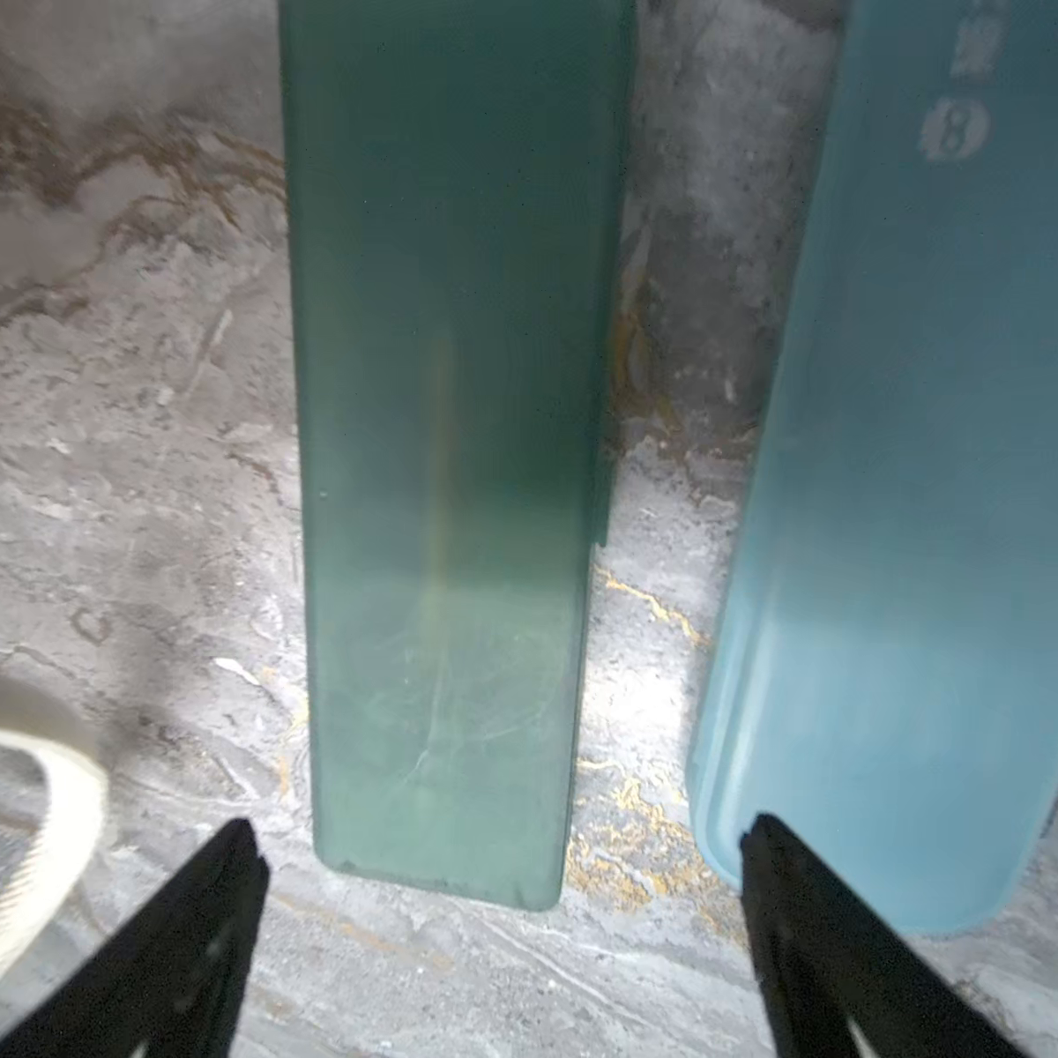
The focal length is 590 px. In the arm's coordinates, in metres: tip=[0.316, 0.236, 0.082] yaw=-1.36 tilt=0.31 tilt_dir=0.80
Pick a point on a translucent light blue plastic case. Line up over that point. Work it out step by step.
Translucent light blue plastic case: pixel (969, 459)
Where the gripper would land: (548, 705)
Gap right in the picture ≈ 0.084 m
Gap up in the picture ≈ 0.057 m
Picture right, in the arm's axes = (cos(yaw), sin(yaw)) = (cos(-1.36), sin(-1.36)) = (0.209, -0.978)
Picture up, in the arm's axes = (-sin(yaw), cos(yaw)) = (0.978, 0.209)
Move = gap right × picture right + gap up × picture up = 0.084 × (0.209, -0.978) + 0.057 × (0.978, 0.209) = (0.073, -0.070) m
Target = tip + move = (0.316, 0.236) + (0.073, -0.070) = (0.389, 0.166) m
Length of the move = √(0.073² + (-0.070)²) = 0.101 m
Lined up before moving (within 0.02 m)? 0.101 ≥ 0.02, so no
